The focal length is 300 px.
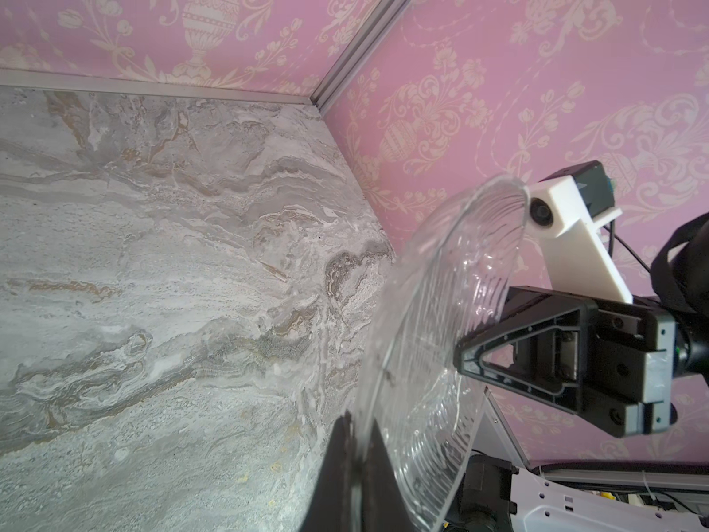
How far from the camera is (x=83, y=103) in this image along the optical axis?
0.384 metres

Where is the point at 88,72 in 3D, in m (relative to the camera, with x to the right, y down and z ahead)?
(-0.359, -0.245, 0.404)

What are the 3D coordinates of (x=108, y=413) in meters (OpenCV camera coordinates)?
(-0.241, 0.135, 0.299)

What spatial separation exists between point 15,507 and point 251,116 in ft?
1.815

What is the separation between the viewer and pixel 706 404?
511 mm

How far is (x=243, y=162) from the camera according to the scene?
51.5 centimetres

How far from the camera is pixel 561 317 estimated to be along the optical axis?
0.602 feet

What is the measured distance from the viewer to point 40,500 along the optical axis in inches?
9.99

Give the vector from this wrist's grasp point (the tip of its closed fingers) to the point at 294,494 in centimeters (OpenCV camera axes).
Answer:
(-7.6, 21.9, 28.6)

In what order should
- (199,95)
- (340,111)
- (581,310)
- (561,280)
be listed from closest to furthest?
(581,310), (561,280), (199,95), (340,111)

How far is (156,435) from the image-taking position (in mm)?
316

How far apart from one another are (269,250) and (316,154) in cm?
26.9

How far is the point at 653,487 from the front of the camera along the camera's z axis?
0.570m

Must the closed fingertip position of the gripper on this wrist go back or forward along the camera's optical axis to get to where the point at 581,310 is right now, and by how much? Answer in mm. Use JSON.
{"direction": "forward", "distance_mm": 82}

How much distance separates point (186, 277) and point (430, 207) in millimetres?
518

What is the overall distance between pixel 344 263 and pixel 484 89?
40.9 cm

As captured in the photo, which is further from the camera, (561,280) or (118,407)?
(118,407)

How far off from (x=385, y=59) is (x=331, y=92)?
148 mm

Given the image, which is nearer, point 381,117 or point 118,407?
point 118,407

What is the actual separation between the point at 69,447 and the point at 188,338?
0.128 metres

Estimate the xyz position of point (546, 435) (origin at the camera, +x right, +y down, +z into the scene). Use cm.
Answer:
(45.4, 37.3, 70.3)

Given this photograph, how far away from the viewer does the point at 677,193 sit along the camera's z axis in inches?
17.86

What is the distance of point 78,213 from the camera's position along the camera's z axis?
340mm

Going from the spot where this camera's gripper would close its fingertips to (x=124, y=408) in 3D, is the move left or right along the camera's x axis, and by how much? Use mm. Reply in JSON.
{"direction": "left", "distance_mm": 233}

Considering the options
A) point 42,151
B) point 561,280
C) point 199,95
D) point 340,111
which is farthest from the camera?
point 340,111

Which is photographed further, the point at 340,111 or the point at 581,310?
the point at 340,111

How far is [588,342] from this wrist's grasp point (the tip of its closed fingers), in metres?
0.168
